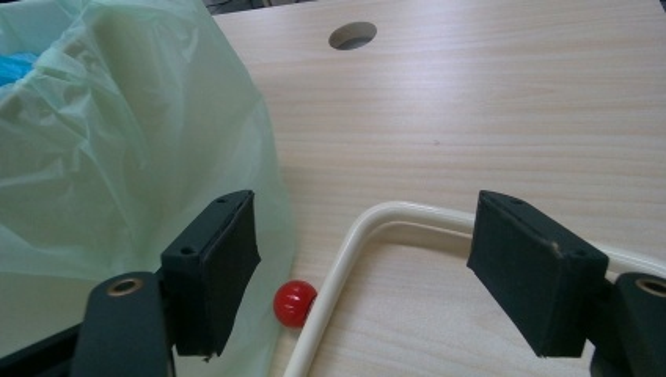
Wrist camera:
quick q: the spot at pixel [291, 112] under 0.1 metres from the cam? -> No
please estimate depth for the spot at pixel [52, 259] -> Approximately 0.12 metres
Can the camera see the green bag right now? -> Yes
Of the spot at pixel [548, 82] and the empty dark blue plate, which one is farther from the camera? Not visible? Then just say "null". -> null
How far does the camera sit from the small red ball? Not visible? Then just say "null". -> Approximately 0.18 metres
